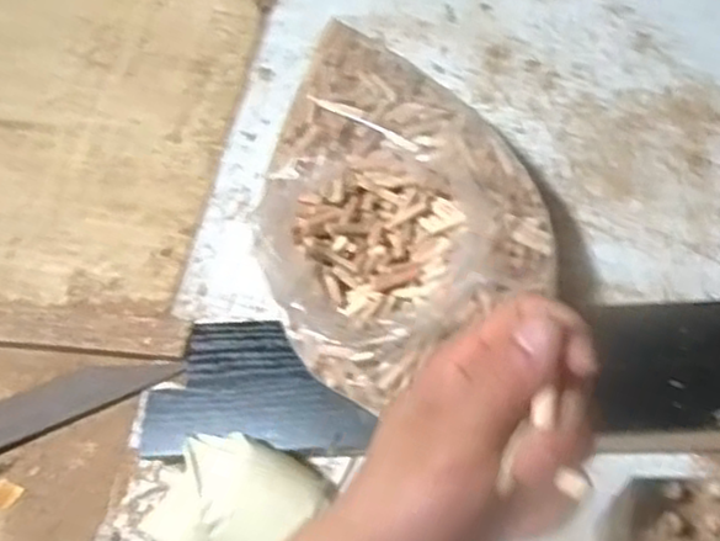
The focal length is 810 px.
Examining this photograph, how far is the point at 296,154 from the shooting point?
699mm

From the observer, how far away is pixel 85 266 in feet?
2.55

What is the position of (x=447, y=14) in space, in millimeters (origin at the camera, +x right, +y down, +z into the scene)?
(94, -257, 827)

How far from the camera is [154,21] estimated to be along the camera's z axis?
88.7cm

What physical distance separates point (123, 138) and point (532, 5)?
1.349 ft

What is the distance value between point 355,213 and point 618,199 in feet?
0.77

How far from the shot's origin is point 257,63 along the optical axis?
0.84 meters

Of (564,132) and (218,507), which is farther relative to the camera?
(564,132)

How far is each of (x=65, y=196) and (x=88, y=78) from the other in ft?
0.42

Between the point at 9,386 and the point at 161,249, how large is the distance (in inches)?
6.24

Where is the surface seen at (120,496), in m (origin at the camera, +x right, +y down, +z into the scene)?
(-0.173, 0.174, 0.686)

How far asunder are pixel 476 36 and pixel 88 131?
0.38 m

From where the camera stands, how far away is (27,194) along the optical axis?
83.2 centimetres

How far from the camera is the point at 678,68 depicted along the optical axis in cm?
74.7

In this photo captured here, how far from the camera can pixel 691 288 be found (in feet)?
2.14

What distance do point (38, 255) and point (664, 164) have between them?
0.56 meters

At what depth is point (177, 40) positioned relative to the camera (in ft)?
2.87

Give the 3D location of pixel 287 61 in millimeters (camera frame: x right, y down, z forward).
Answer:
(-60, -203, 838)

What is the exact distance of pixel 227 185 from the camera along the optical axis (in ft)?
2.59
